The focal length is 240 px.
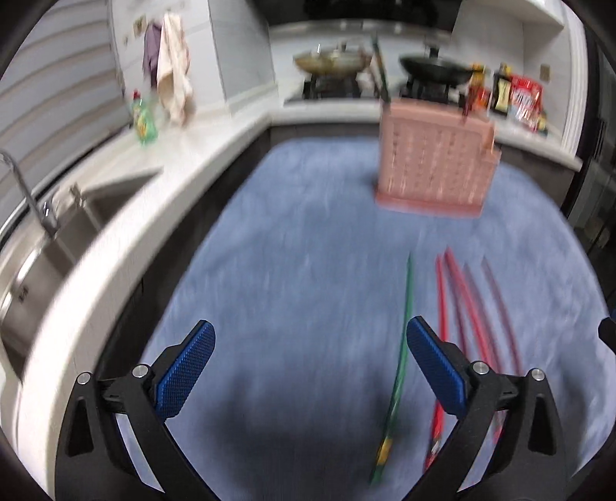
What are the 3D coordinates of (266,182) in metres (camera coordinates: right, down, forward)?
(-0.074, -0.121, 0.405)

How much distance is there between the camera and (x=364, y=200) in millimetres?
343

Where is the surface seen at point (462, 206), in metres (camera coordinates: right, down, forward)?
(0.235, -0.066, 0.302)

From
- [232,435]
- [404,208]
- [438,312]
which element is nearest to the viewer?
[232,435]

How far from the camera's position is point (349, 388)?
16.9cm

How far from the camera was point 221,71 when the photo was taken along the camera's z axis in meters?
0.56

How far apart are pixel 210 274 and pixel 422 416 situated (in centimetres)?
26.7

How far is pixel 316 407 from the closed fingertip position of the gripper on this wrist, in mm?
96

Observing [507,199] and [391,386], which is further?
[507,199]

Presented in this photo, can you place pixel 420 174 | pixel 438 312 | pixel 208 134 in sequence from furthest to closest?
pixel 208 134
pixel 420 174
pixel 438 312

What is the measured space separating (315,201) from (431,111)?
0.743 ft

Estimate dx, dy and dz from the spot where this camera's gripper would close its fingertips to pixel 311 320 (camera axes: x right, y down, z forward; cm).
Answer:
(0.3, 3.1, 8.6)

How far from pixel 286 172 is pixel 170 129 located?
2.060 ft

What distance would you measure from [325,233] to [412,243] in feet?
0.37

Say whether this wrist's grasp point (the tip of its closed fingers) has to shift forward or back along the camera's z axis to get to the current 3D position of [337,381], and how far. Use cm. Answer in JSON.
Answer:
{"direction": "forward", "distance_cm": 4.4}

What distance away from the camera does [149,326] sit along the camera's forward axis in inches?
10.16

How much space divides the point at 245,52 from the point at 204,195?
734 millimetres

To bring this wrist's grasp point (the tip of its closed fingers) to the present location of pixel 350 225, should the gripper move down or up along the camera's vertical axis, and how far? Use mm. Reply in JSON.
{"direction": "up", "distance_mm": 68}

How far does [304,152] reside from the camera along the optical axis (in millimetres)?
493

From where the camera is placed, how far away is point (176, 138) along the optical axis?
0.59m

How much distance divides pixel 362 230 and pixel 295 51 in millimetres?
1152

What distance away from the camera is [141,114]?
60.3cm

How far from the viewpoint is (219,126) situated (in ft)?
1.89

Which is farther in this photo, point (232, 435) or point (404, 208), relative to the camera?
point (404, 208)

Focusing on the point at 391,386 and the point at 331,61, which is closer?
the point at 391,386

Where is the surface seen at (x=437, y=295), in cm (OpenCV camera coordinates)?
(13.6, 4.7, 22.0)

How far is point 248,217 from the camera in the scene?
33.7 cm
